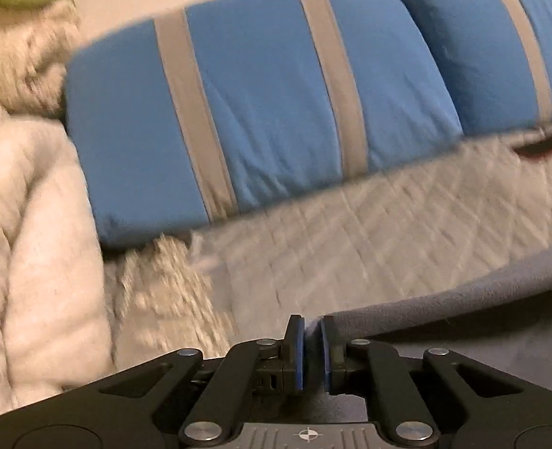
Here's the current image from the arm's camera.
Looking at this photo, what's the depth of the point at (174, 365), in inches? 3.4 inches
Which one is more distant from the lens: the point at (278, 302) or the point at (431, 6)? The point at (431, 6)
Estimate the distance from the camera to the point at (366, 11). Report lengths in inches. 18.7 inches
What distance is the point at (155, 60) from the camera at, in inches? 17.0 inches
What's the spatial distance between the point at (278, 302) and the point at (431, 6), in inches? 20.7 inches
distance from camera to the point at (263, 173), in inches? 18.9 inches
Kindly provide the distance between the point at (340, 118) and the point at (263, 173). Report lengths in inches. 5.2 inches
